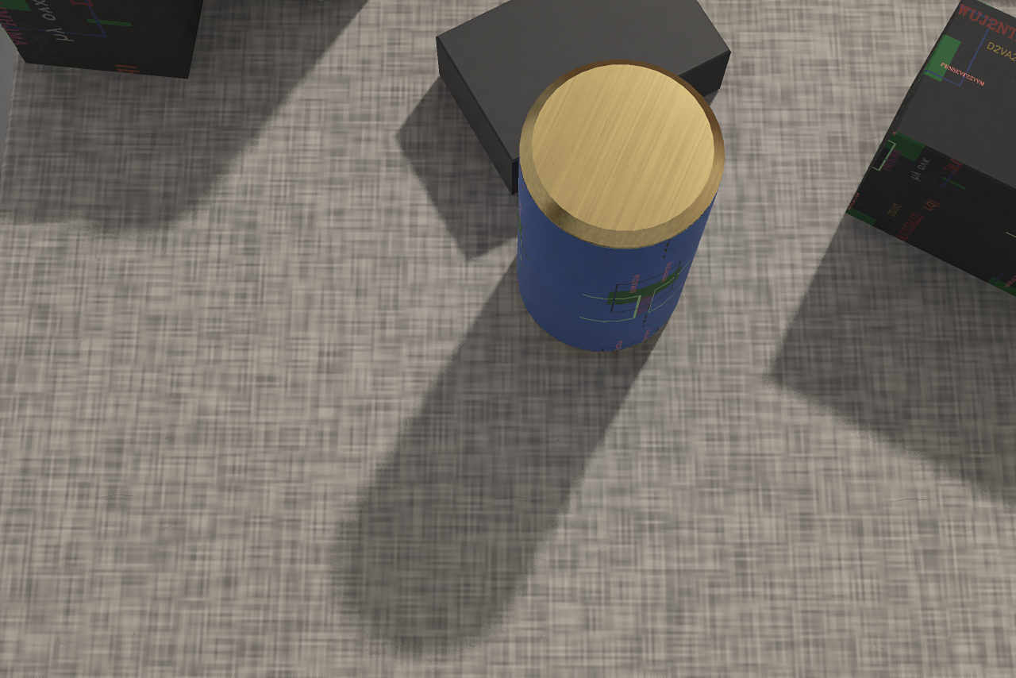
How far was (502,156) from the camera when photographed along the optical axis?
21.90 inches

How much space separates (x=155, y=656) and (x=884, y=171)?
12.81 inches

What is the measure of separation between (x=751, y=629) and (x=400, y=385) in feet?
0.53

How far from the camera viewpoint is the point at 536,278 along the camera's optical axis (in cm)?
50.9

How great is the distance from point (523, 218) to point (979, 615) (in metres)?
0.23

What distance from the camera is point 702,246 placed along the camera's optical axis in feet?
1.87

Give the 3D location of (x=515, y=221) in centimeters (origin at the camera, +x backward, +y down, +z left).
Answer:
(-57.3, -4.8, -0.3)

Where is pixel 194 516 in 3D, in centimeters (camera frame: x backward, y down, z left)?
(-53.7, 6.7, 11.9)

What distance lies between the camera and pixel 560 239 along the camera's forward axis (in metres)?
0.45

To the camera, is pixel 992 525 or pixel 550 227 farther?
pixel 992 525

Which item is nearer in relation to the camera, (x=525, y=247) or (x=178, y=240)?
(x=525, y=247)

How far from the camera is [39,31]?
0.56 metres

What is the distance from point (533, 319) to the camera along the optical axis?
0.56m

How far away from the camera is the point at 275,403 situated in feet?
1.80

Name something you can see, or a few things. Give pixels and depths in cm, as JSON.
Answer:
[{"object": "can", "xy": [613, 201], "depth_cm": 44.3}]

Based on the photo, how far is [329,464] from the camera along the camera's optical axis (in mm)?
543

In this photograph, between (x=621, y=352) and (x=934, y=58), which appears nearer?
(x=934, y=58)

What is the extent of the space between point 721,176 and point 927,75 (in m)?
0.11
